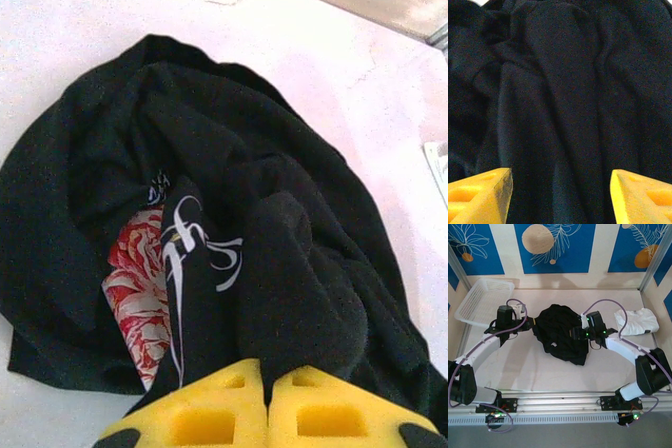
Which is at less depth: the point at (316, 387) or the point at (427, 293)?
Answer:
point at (316, 387)
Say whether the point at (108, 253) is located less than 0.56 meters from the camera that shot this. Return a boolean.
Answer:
True
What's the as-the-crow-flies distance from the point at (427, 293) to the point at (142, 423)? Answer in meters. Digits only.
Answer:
0.438
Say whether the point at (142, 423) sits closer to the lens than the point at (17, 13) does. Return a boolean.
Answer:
True
